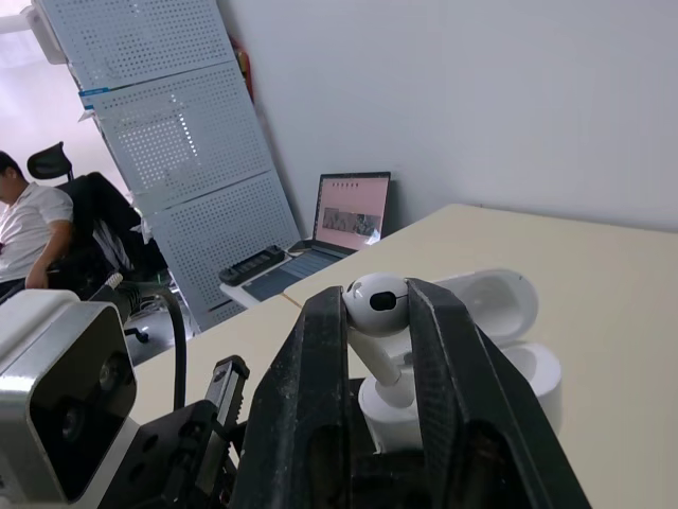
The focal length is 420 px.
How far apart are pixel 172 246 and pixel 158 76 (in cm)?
47.7

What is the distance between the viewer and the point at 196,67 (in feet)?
3.827

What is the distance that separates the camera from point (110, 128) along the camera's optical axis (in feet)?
3.588

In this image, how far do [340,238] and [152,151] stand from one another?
1.986 ft

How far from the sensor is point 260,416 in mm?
62

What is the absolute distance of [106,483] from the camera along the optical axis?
12.6cm

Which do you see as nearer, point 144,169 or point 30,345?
point 30,345

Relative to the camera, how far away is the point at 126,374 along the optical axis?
0.129 m

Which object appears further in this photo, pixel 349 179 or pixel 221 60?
pixel 221 60

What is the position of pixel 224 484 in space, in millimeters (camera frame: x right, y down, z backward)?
(-42, 82, -148)

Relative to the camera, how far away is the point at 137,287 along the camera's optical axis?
0.153 m

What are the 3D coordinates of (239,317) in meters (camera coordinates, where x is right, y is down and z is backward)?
(-0.158, 0.097, -0.654)

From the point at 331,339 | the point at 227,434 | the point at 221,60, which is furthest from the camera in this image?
the point at 221,60

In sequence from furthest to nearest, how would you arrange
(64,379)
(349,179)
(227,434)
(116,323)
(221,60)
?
(221,60) → (349,179) → (227,434) → (116,323) → (64,379)

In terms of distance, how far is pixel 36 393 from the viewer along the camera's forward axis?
9.1 centimetres

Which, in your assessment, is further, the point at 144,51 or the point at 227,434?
the point at 144,51

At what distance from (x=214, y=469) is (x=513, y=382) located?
119 millimetres

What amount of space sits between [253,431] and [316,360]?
0.048 ft

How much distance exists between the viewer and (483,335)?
7.3 centimetres

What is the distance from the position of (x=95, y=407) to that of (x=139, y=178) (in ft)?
3.863

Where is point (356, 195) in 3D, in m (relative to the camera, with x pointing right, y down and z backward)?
(0.038, -0.139, -0.945)

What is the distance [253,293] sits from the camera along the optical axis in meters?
0.999

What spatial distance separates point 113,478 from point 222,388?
5.4 centimetres
